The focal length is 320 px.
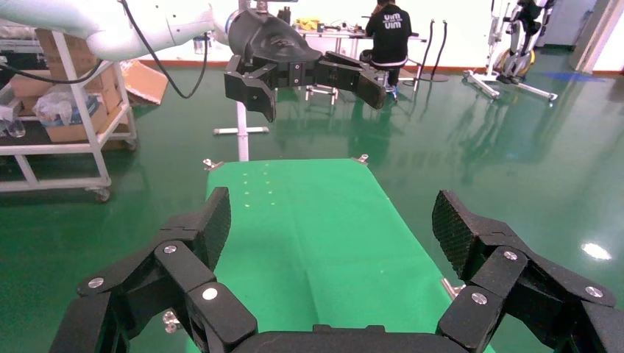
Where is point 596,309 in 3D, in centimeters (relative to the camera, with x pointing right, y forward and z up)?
(7.0, 7.8, -3.2)

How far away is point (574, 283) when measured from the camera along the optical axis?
88 mm

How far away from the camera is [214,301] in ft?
0.261

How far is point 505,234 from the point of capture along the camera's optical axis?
0.112m

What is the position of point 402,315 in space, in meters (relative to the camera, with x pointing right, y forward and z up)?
(0.192, 0.698, -0.295)

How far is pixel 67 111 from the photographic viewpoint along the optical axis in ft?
4.912

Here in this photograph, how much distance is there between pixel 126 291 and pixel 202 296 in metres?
0.025

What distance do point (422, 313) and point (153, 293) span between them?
0.720 m

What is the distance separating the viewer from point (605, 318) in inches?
3.01

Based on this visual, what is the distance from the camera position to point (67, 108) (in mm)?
1494

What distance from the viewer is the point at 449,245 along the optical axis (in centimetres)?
13.2

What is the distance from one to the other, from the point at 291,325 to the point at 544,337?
2.132ft

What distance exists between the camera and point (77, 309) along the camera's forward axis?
0.077 meters

